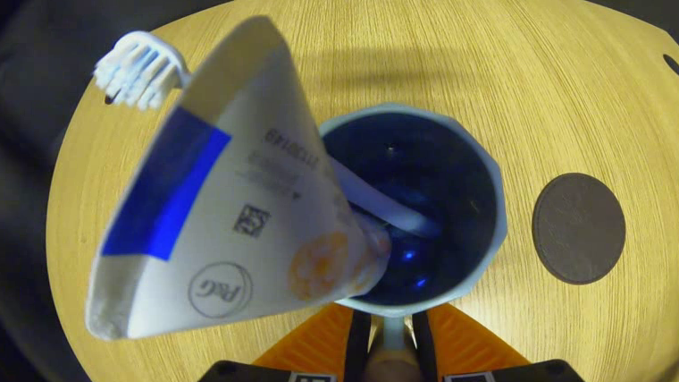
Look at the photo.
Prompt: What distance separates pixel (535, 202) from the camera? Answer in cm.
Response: 22.7 centimetres

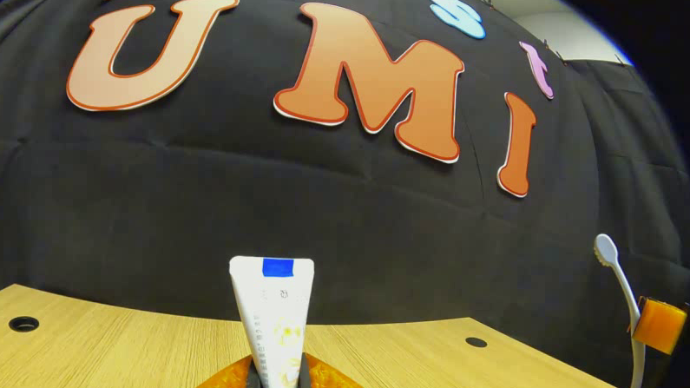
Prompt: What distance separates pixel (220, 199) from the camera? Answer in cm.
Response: 41.1 centimetres

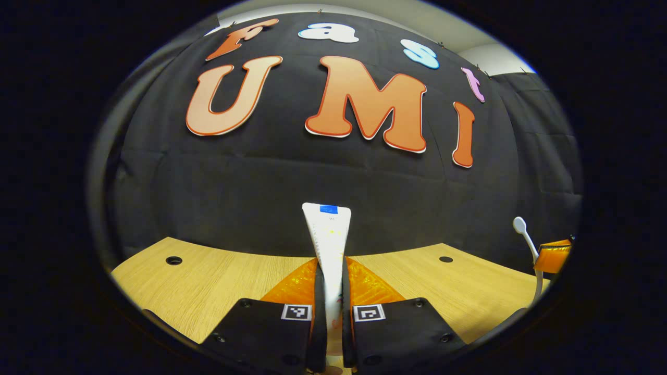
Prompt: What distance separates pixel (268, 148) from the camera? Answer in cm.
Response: 40.2 centimetres

